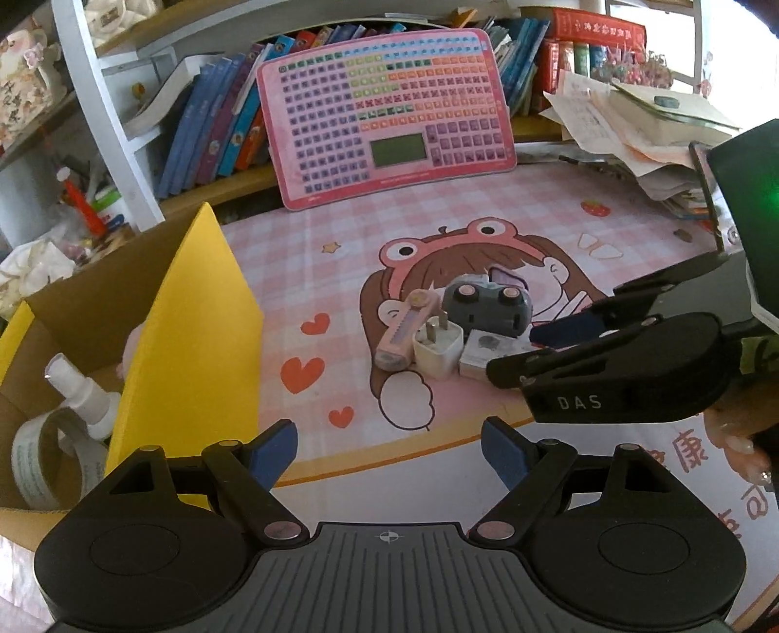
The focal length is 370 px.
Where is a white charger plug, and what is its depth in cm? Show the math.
Position in the image: (437, 348)
Endpoints: (418, 370), (458, 325)
Span in pixels = √((458 - 418)² + (370 - 325)²) = 60 px
Physical span ≈ 3.9 cm
Depth = focal length · physical span / span in pixels = 370 · 3.9 / 60 = 24.1 cm
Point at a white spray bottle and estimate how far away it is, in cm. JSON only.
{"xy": [81, 395], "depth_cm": 14.1}
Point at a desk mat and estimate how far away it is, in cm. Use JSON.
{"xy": [312, 273], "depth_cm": 33.8}
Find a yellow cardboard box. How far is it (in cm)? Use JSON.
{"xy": [195, 341], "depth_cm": 17.6}
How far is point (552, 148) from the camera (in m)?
0.465
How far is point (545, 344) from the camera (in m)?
0.218
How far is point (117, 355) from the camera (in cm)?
29.3
